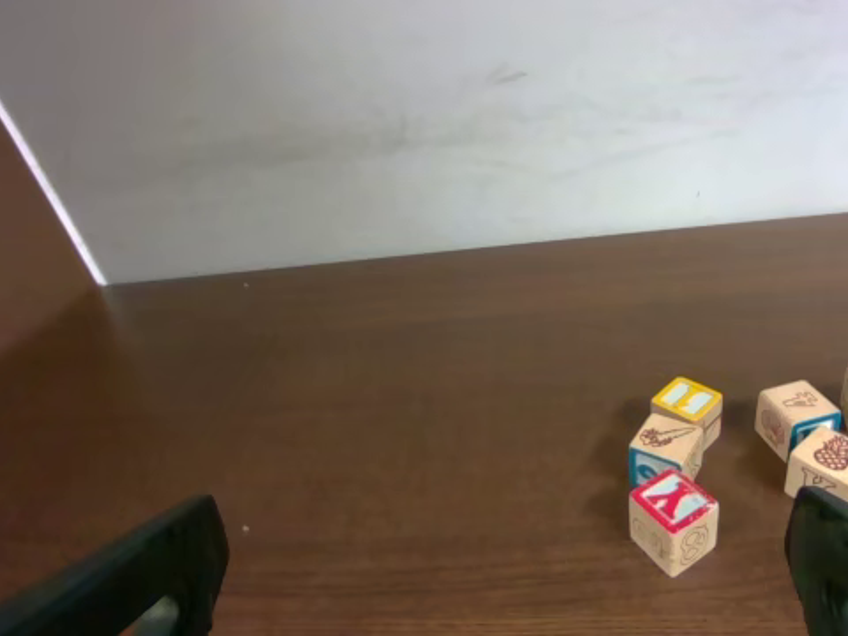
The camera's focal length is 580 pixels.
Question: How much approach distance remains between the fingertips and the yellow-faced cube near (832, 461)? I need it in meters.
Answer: 0.147

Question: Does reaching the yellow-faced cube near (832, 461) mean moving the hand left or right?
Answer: right

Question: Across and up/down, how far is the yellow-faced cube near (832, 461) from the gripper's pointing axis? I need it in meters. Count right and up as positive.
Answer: 0.156, -0.111

